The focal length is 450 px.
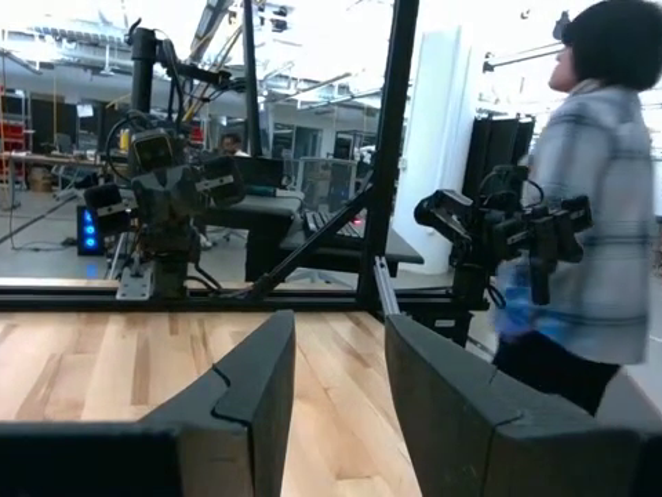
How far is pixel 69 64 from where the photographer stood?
3.511 meters

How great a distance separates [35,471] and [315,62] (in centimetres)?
412.3

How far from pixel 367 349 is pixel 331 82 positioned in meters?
3.492

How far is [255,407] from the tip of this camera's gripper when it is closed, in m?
0.050

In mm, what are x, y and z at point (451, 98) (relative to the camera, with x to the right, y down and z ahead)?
(884, -1106, 3375)

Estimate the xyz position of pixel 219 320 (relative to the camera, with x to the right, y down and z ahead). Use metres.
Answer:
(-0.141, 0.092, 0.555)

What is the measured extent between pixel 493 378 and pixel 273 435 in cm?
3.7

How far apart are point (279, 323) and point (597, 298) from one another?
0.844 metres

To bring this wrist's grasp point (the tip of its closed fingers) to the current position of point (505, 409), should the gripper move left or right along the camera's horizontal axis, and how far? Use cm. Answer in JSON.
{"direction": "right", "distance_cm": 2.2}

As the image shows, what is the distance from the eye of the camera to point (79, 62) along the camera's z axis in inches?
139.03

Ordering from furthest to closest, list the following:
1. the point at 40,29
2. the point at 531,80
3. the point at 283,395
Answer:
the point at 531,80, the point at 40,29, the point at 283,395

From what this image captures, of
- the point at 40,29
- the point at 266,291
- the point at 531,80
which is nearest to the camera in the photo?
the point at 266,291

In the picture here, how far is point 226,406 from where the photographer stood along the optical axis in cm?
6.1

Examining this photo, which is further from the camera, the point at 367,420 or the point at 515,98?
the point at 515,98

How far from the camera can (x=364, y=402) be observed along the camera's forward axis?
451 mm

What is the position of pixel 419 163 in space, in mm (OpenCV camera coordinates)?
(690, -665, 3573)

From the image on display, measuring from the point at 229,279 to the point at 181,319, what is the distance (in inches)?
6.54

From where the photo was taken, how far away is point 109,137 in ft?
1.698

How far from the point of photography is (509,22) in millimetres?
3937

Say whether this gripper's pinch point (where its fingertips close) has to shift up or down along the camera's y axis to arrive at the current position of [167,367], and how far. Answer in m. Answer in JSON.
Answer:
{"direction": "down", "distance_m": 0.100}

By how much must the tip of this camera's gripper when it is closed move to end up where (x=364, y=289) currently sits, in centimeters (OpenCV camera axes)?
(5.0, 4.5, 61.0)

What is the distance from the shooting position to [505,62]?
4046 mm

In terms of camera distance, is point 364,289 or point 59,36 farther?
point 59,36

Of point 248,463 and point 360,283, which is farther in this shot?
point 360,283

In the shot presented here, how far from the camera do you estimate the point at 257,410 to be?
0.202 ft

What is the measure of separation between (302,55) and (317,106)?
0.482 meters

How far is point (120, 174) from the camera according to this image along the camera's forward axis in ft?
1.721
